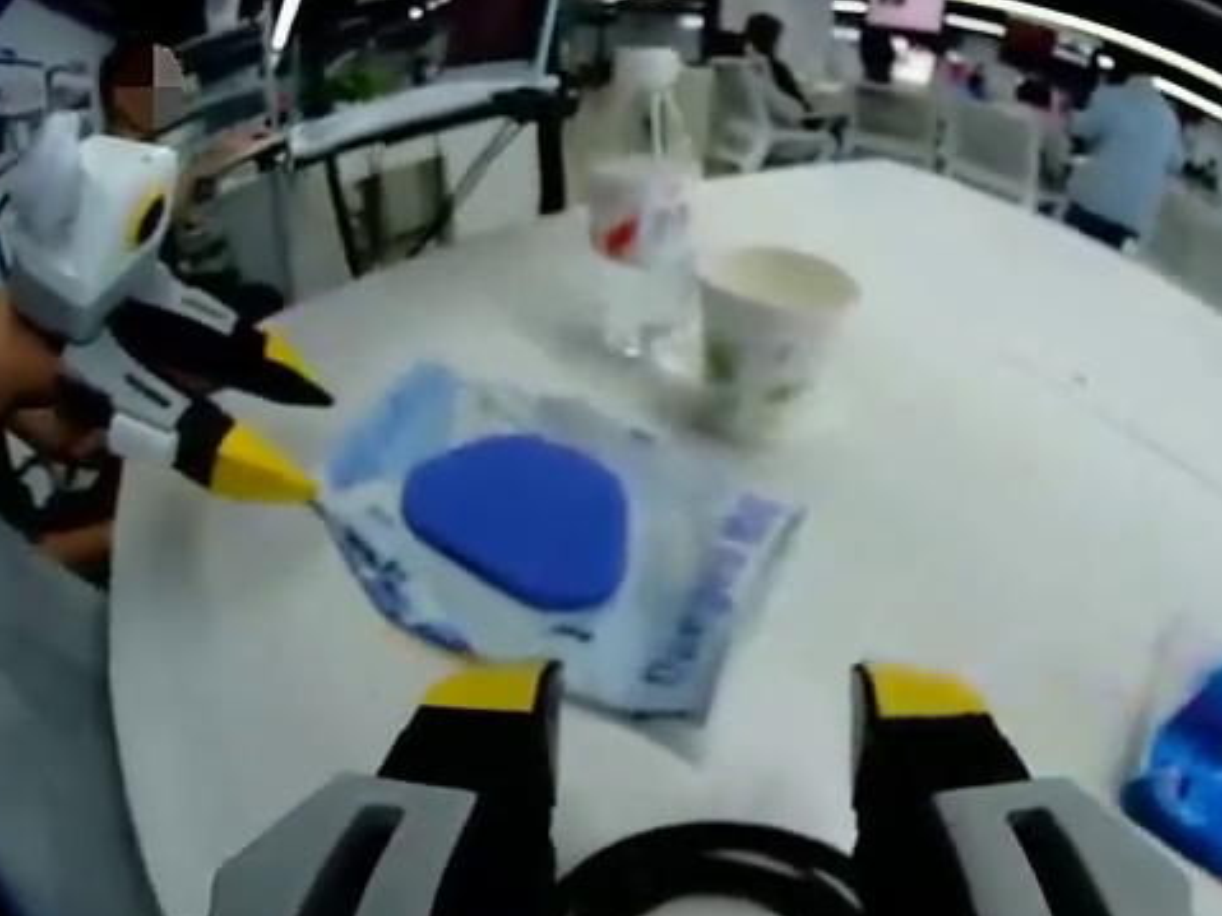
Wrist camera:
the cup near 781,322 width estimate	5.8 centimetres
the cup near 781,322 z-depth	21.3 centimetres
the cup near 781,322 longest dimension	9.5 centimetres
